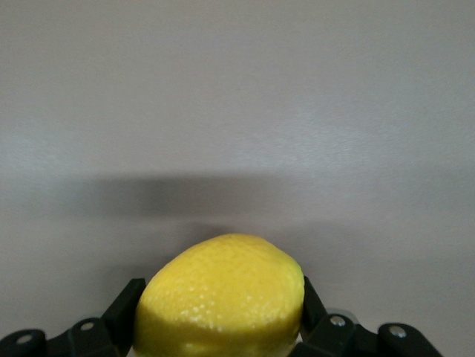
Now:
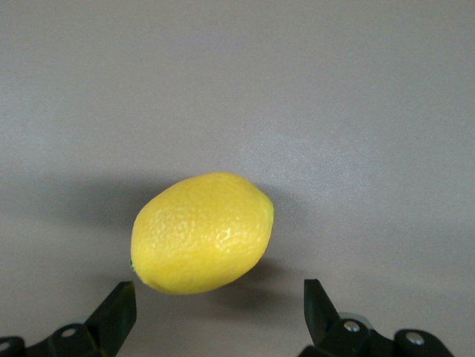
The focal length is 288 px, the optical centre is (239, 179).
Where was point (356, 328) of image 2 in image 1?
on the gripper
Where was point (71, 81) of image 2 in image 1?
[119, 176]
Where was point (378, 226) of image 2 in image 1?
[435, 260]
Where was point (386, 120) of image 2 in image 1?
[425, 157]
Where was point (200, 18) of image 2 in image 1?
[227, 93]
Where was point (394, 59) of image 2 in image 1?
[423, 96]
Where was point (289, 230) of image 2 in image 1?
[349, 278]
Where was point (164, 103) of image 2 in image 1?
[209, 181]
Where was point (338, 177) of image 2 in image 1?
[387, 220]
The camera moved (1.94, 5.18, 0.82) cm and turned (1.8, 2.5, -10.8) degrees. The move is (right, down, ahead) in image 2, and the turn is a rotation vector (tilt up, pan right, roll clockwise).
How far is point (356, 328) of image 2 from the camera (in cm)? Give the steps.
In image 1: it moves with the camera, so can't triangulate
Depth by eye ≈ 10.2 cm
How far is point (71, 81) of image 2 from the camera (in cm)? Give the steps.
In image 1: (119, 176)
Lens distortion: small
Without the rotation = (119, 176) rotated by (-1.8, -2.5, 10.8) degrees = (106, 161)
Parallax in y = 161 - 81 = 80 px
Pixels from centre = 161 - 179 = -18 px
Depth = (focal length × move down - pixels from centre × move ahead) / parallax = (288 × 5.18 - (-18) × 0.82) / 80 = (1491.84 - (-14.76)) / 80 = 1506.6 / 80 = 18.8 cm
